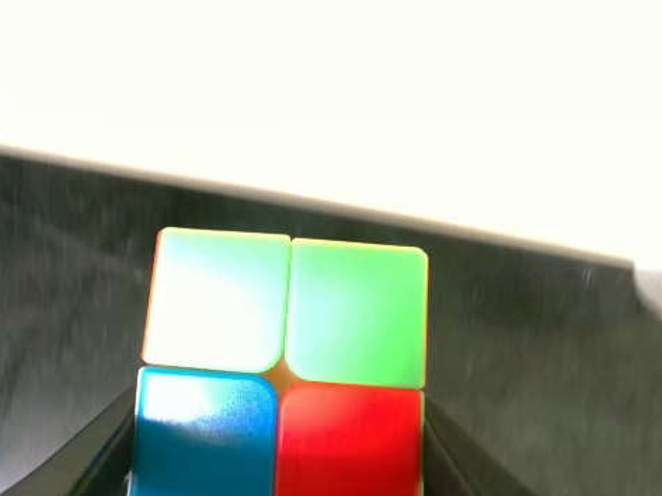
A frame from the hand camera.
the cube at (358, 292) width (real) = 24 mm
camera-to-cube at (358, 292) distance = 83 mm
